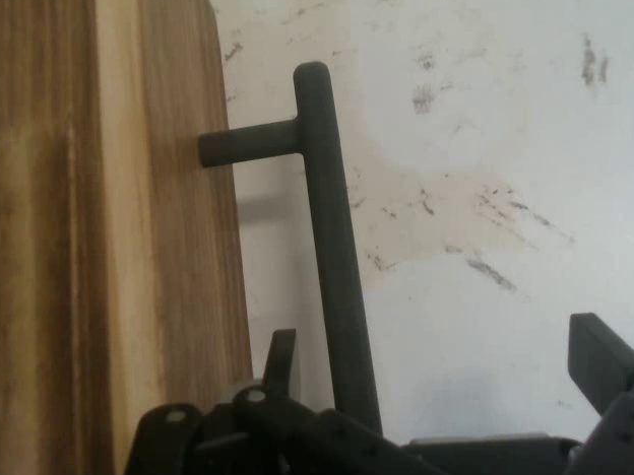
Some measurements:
**Question:** When you look at this photo, can you tell me which of the two, the point at x=151, y=316 or the point at x=329, y=253, is positioned farther away from the camera that took it?
**Answer:** the point at x=329, y=253

**Question:** From where the camera stands, is the handle at x=332, y=258 or the point at x=560, y=207 closer?
**Answer:** the handle at x=332, y=258

**Question:** how far apart the point at x=6, y=56 and the handle at x=332, y=258
**Answer:** 4.7 in

**Question:** Give an estimate of the distance between the point at x=151, y=316 and the point at x=600, y=231.
**Answer:** 8.1 in

**Question:** Along the viewing direction, how far away is the point at x=172, y=291?
**Answer:** 7.2 in

**Question:** Give me the depth of the point at x=600, y=231.
**Answer:** 10.9 in

**Question:** Compute the depth difference, the point at x=317, y=236 minus the point at x=6, y=56.
**Answer:** 1.9 in

